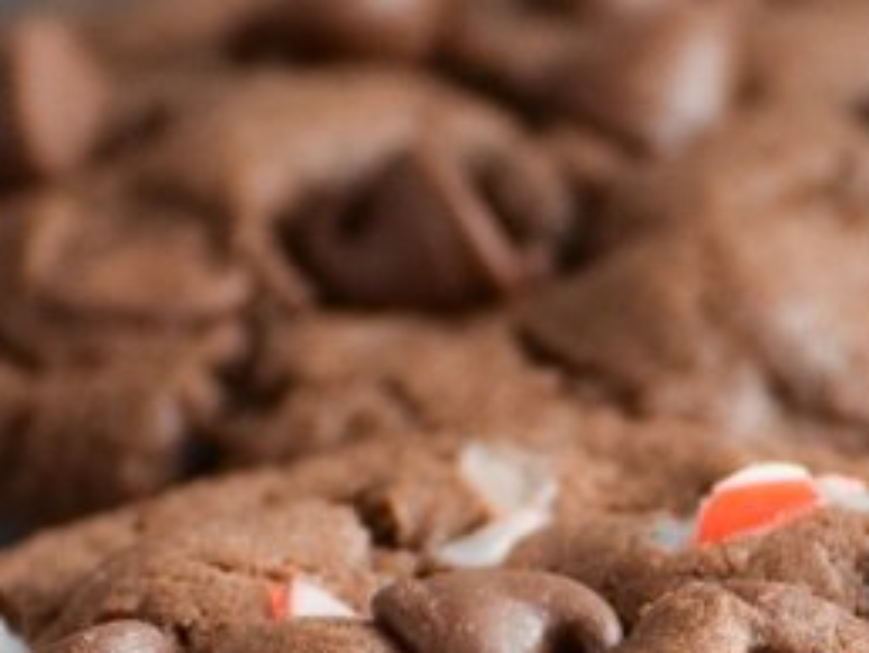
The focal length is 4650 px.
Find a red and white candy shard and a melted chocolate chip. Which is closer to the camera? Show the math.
Red and white candy shard: at (776, 499), depth ≈ 23.5 cm
Melted chocolate chip: at (429, 233), depth ≈ 26.3 cm
Depths: 23.5 < 26.3
Closer to the camera: red and white candy shard
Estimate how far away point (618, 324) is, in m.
0.261
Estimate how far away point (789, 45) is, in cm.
28.5
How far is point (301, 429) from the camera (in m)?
0.259
